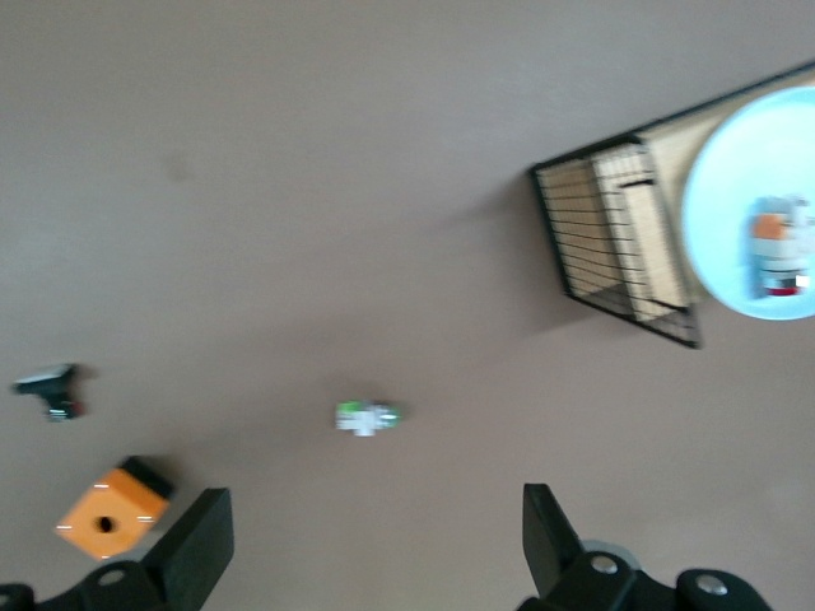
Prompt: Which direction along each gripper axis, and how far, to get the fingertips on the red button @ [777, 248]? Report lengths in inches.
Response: right 11.8 inches, up 3.6 inches, forward 9.2 inches

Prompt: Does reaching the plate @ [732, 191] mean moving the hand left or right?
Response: right

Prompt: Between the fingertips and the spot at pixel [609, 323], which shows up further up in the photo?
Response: the spot at pixel [609, 323]

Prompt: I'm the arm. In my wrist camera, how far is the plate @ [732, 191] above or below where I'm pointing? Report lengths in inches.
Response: up 5.5 inches

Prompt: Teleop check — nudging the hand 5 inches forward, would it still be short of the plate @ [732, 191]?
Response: yes

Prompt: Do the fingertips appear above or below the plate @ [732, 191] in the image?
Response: below

